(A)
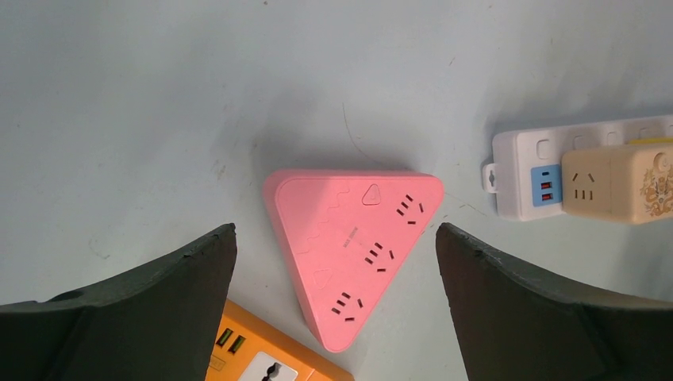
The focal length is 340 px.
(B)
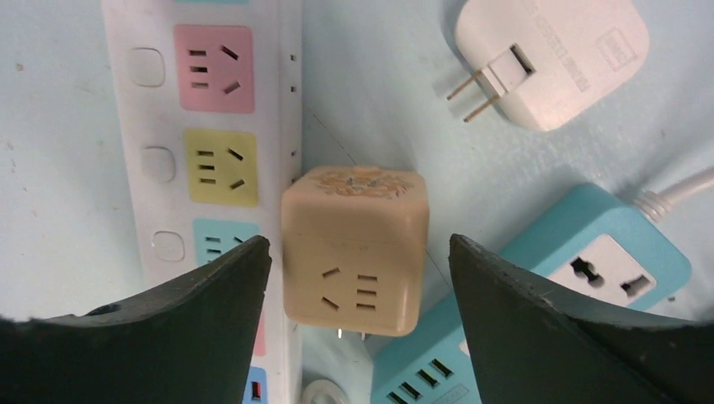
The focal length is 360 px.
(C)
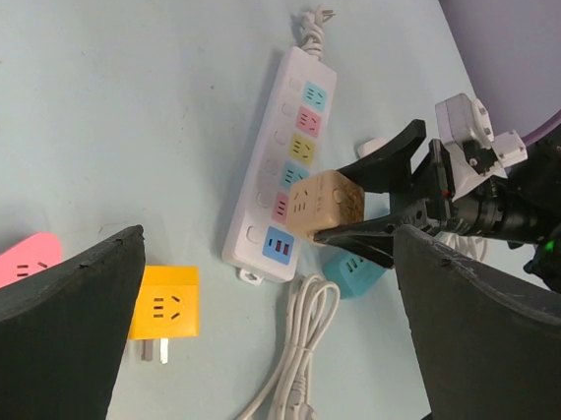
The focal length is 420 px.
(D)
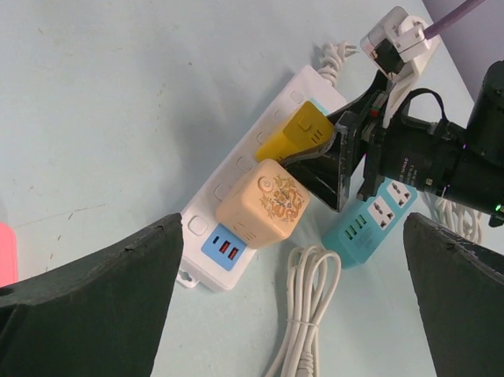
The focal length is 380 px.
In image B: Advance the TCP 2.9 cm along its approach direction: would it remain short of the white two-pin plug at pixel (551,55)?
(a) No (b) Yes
(b)

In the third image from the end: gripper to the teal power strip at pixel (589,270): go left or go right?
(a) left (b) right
(b)

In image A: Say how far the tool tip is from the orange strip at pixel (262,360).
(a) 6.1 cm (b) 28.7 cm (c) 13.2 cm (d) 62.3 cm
(c)

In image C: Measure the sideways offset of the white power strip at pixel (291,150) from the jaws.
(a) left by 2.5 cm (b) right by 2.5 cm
(b)

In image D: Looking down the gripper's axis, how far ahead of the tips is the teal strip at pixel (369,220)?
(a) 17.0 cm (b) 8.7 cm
(a)

